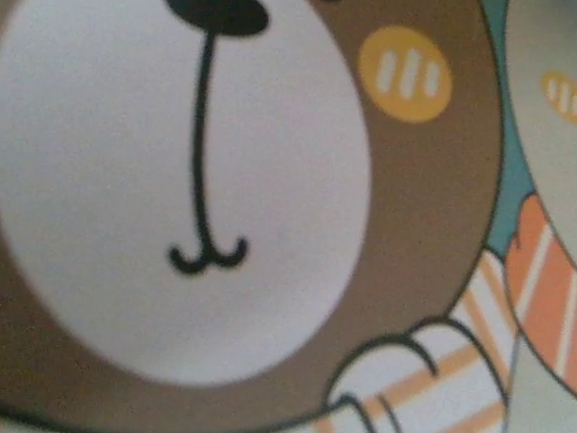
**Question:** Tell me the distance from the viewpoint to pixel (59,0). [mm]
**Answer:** 31

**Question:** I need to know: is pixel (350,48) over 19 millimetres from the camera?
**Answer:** yes

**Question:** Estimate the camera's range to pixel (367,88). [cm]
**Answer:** 4.0

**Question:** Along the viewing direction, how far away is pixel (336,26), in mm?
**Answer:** 39

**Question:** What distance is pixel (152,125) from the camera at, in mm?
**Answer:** 32

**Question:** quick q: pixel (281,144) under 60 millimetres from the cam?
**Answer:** yes

